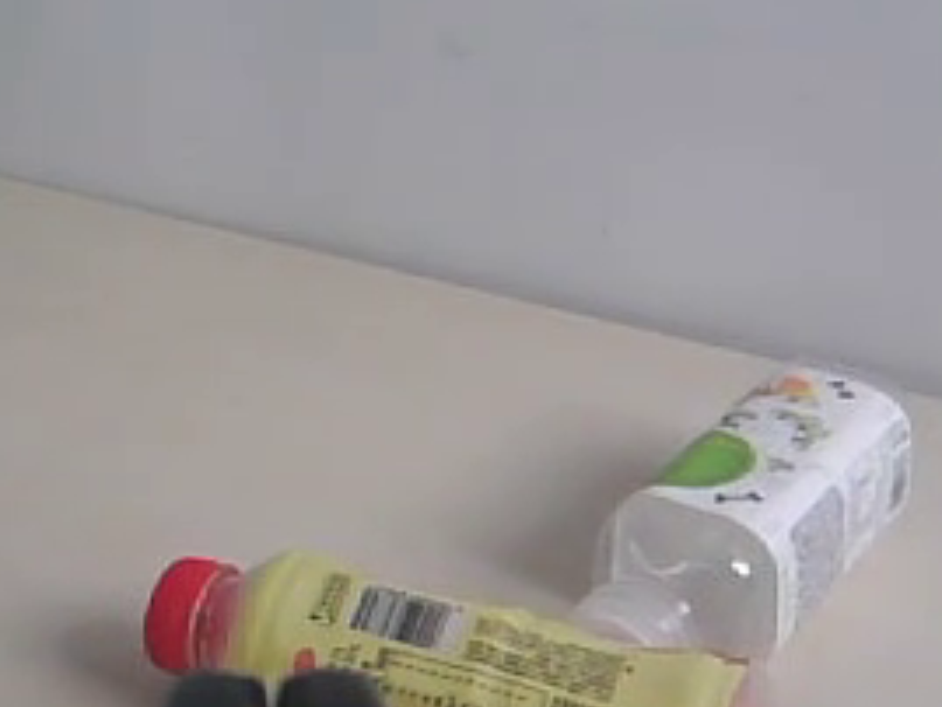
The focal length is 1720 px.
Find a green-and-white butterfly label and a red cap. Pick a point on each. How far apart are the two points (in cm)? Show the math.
Green-and-white butterfly label: pixel (807, 460), depth ≈ 60.9 cm
Red cap: pixel (169, 624), depth ≈ 57.8 cm
Gap across the image ≈ 22.9 cm
Depth gap = 60.9 − 57.8 = 3.1 cm
Straight-line distance = √(gap across the image² + depth gap²) = √(22.9² + 3.1²) = 23.1 cm
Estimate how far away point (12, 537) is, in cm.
70.4
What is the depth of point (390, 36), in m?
0.852
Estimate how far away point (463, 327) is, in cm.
84.9
